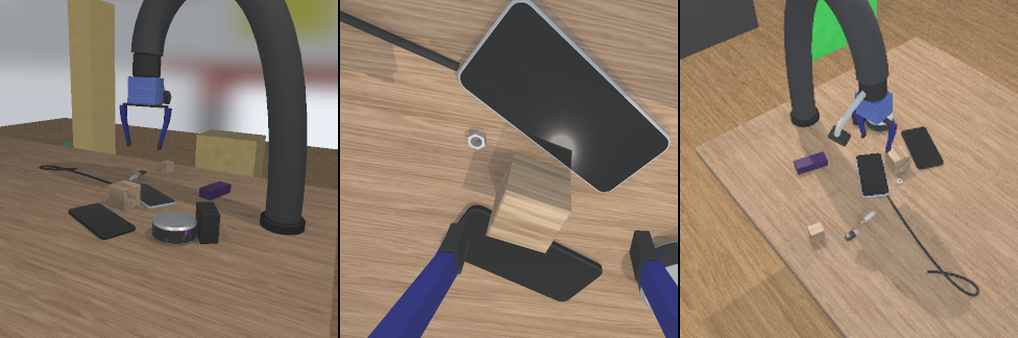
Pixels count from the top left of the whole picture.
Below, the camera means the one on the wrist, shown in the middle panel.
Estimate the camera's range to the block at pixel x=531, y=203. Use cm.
23.5
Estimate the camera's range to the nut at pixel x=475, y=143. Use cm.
26.9
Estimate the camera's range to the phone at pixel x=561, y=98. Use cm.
22.9
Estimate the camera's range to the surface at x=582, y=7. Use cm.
20.1
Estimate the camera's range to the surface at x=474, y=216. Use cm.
31.1
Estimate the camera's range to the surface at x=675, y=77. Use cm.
21.6
